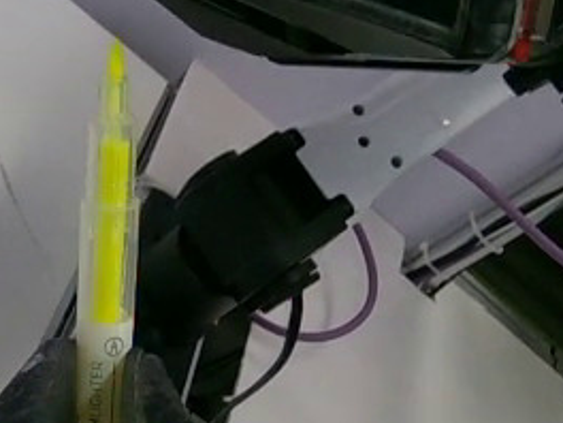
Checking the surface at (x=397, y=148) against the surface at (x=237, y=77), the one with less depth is the surface at (x=397, y=148).
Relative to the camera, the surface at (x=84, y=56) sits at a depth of 26.0 in.
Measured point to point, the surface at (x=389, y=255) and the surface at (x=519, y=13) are 26.3 in apart.
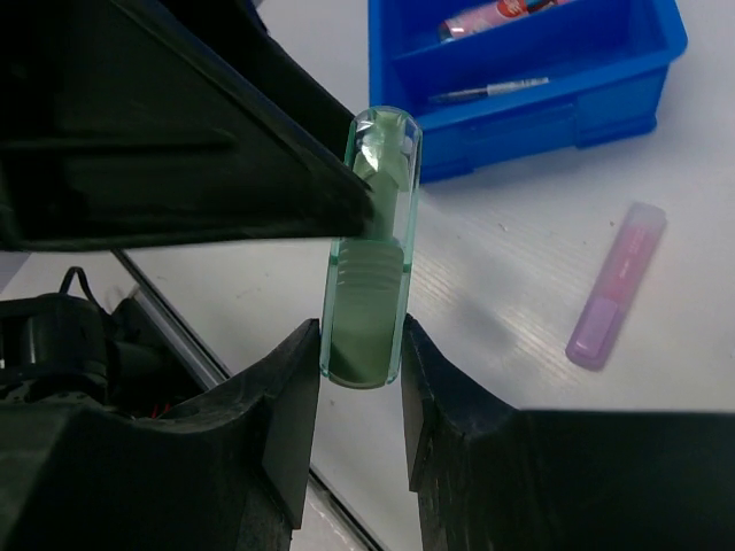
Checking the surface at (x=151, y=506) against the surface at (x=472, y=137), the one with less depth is the surface at (x=151, y=506).
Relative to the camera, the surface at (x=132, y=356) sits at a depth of 15.1 in.
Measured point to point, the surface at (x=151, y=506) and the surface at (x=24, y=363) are 13.1 in apart.
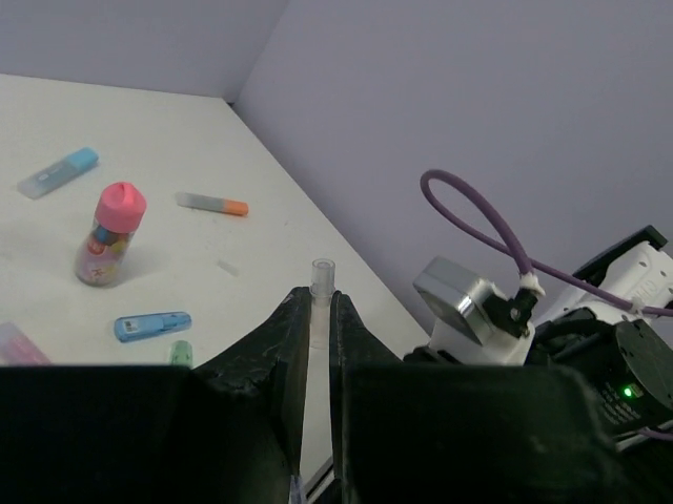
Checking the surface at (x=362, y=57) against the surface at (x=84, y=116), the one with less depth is the surface at (x=84, y=116).
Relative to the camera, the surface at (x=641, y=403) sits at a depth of 8.5 in.
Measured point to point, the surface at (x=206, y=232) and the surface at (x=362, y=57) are 17.7 in apart.
